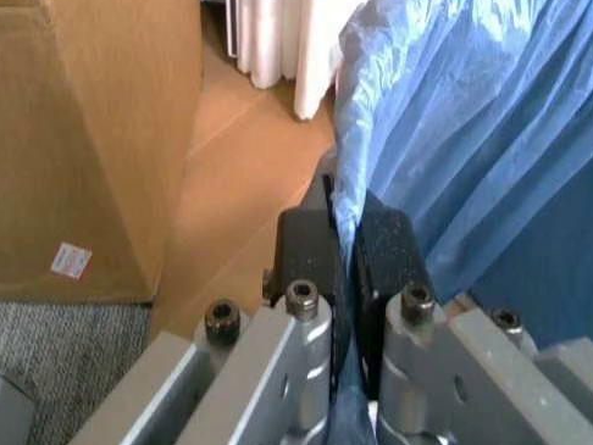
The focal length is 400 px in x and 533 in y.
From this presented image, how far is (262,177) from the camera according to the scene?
0.55m

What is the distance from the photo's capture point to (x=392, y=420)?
0.10 m

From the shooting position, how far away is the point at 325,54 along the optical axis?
1.786ft

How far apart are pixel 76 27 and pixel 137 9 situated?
0.10m

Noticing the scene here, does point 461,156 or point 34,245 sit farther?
point 34,245

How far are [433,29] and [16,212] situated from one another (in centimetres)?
36.8

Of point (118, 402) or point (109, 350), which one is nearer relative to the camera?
point (118, 402)

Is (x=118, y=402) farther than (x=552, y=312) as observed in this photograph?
No

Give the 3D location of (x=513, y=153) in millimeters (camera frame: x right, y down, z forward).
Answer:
(114, -27, 203)

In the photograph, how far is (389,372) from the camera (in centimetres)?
9.0

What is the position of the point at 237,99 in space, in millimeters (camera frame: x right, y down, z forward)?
(-91, -143, 606)

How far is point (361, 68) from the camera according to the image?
120mm

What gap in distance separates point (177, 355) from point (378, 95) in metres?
0.08

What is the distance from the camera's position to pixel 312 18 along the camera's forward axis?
0.50 m

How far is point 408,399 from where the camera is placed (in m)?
0.09

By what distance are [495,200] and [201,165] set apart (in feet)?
1.36

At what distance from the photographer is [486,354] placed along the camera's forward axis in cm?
6.8
